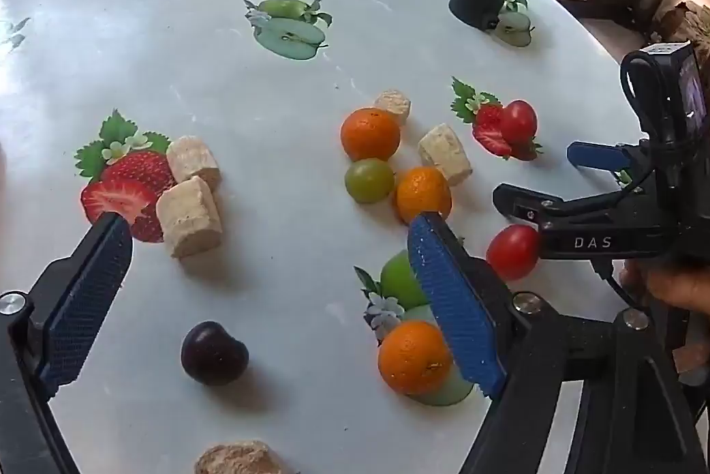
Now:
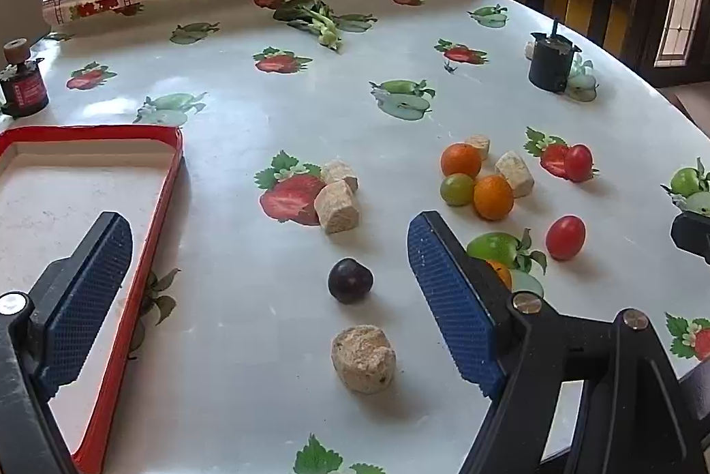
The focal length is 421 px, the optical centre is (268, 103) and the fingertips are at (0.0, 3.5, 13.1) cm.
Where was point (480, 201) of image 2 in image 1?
[407, 206]
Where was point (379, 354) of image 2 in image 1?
out of view
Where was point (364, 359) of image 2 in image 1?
out of view
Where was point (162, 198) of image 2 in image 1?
out of view
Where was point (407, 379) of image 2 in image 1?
out of view
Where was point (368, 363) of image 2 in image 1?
out of view
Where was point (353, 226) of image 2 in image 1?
[214, 245]
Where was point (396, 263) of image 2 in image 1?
[281, 303]
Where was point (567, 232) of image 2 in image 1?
[519, 248]
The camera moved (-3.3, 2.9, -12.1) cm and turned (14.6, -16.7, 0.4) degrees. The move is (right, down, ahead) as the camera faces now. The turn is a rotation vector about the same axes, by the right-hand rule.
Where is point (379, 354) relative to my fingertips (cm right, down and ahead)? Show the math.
In image 1: out of view, so can't triangulate
Depth by eye ~ 18.3 cm
Right of the camera ~ 5.7 cm
Down from the camera ~ 12.9 cm
From the fingertips = (right, down, depth) - fingertips = (5.7, 12.9, 18.3) - (0.0, 3.5, 13.1) = (5.7, 9.4, 5.2) cm
Would the fingertips close on that exact spot? no
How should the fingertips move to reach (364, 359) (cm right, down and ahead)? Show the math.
In image 1: out of view, so can't triangulate
Depth by eye ~ 18.3 cm
Right of the camera ~ 5.0 cm
Down from the camera ~ 13.1 cm
From the fingertips = (right, down, depth) - fingertips = (5.0, 13.1, 18.3) - (0.0, 3.5, 13.1) = (5.0, 9.6, 5.2) cm
Would the fingertips close on that exact spot? no
